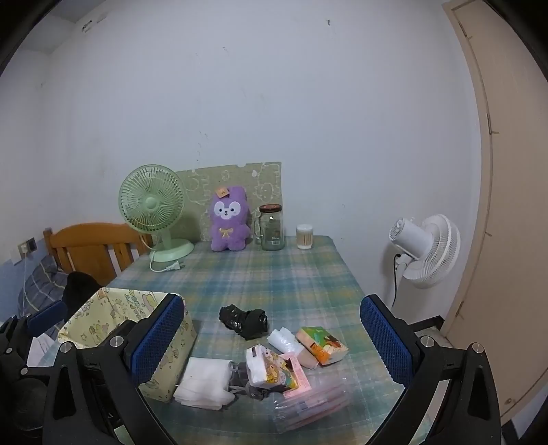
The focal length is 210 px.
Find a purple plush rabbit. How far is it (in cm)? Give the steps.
Position in the image: (229, 212)
Endpoints: (229, 187), (231, 250)
Size in the image = sqrt((231 - 229)**2 + (250 - 187)**2) = 63 px
Real size ~ 22.0 cm
Distance from the camera = focal length * real size / size in the image = 210 * 22.0 / 63 = 73.3 cm
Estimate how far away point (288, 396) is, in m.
0.220
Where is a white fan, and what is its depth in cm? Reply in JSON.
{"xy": [431, 246], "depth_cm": 58.4}
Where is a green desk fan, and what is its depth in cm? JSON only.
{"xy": [151, 196], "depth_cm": 53.1}
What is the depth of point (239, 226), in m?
0.691
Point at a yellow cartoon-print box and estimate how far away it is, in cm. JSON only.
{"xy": [105, 311], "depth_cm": 29.8}
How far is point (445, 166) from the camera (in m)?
0.686
